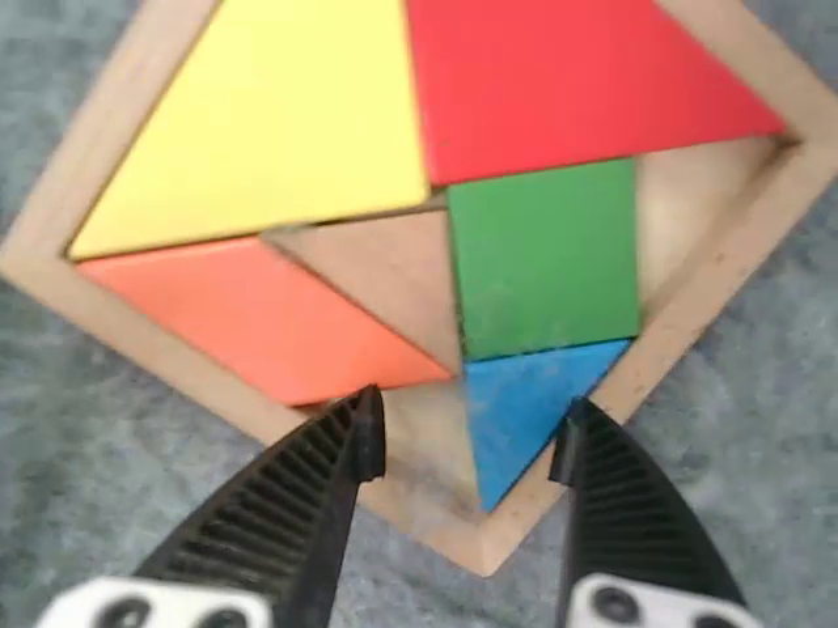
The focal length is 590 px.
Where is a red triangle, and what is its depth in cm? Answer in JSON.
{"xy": [576, 77], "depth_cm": 11.7}
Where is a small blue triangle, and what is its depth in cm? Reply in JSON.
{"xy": [524, 399], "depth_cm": 13.2}
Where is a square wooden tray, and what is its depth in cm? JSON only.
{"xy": [79, 182], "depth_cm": 12.4}
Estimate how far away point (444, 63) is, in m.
0.117
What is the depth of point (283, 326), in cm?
13.1
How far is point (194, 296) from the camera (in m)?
0.130
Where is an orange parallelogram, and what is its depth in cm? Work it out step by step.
Pixel: (262, 319)
Edge pixels: (230, 369), (299, 265)
Span in the image = √((299 - 230)² + (369 - 265)²) = 125 px
True span ≈ 2.8 cm
Distance from the camera = focal length × true span / span in the image = 590 × 2.8 / 125 = 13.2 cm
